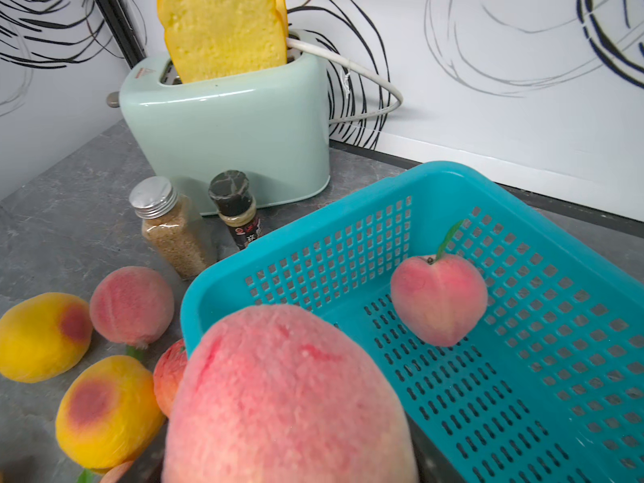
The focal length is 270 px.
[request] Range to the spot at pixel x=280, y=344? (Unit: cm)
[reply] 7 cm
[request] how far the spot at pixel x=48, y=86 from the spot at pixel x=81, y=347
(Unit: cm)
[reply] 54 cm
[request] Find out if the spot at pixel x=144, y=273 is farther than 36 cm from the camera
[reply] No
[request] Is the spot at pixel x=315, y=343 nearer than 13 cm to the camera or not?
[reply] Yes
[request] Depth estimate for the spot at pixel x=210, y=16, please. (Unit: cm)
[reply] 22 cm
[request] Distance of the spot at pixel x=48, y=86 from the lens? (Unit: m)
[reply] 0.47 m
